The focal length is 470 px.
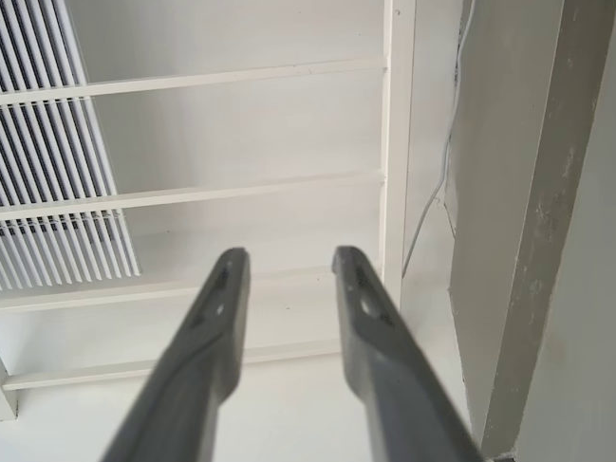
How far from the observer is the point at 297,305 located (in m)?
1.079

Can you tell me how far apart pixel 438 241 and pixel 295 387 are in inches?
18.62

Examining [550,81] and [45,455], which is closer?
[550,81]

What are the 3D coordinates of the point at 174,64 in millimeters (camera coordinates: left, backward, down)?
(269, -918, -338)

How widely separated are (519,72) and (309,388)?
739mm

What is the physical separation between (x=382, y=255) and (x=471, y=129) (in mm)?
294

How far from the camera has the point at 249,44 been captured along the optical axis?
922 millimetres

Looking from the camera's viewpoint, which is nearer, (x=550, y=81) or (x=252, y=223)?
(x=550, y=81)

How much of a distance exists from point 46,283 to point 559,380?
1.015 meters

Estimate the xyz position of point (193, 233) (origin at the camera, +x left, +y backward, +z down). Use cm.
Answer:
(27.3, -109.8, 0.7)

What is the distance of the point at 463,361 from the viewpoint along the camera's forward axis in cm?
106.4

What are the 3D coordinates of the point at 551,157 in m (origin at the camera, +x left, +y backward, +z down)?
(-0.356, -0.696, -0.107)

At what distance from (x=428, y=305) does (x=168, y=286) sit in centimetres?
59.2

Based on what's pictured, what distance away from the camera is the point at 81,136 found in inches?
31.60

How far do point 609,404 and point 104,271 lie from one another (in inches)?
36.69

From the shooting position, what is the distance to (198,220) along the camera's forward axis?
1.093 m

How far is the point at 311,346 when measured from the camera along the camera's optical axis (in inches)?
39.90

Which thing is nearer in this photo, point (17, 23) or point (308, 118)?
point (17, 23)

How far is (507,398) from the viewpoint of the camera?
0.937 m

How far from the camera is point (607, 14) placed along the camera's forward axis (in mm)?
603

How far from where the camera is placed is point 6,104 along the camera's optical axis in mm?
743
